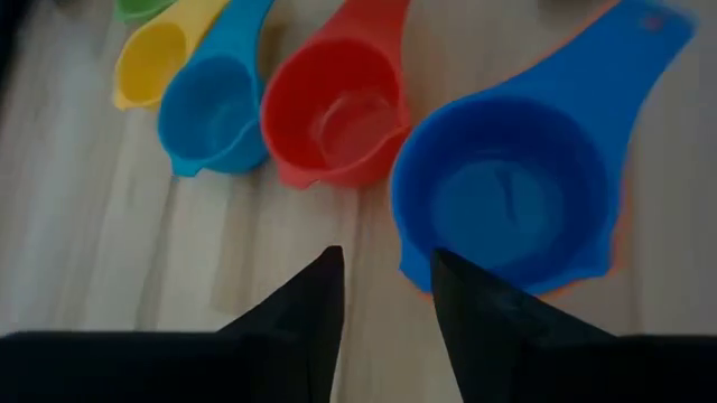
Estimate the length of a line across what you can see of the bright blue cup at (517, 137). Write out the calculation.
Actual size ≈ 7.4 cm
Edges: (437, 109), (621, 174)
Size in pixels = √((621 − 437)² + (174 − 109)²) = 195 px
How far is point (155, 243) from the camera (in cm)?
25.8
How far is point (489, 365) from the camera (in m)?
0.07
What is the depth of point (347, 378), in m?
0.20
